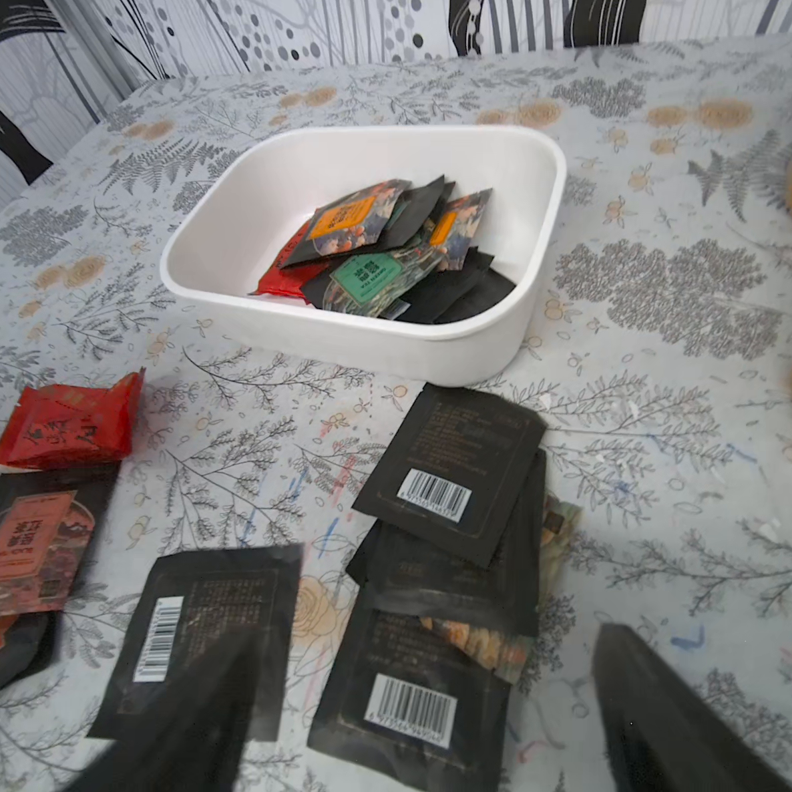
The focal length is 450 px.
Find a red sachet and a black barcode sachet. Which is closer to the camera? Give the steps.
Red sachet: at (70, 425), depth ≈ 28.4 cm
Black barcode sachet: at (431, 491), depth ≈ 22.6 cm
Depths: 22.6 < 28.4
Answer: black barcode sachet
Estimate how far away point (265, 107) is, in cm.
52.7
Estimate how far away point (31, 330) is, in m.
0.39
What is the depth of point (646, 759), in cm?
8.0
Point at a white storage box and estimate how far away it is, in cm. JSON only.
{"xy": [306, 166], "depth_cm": 35.6}
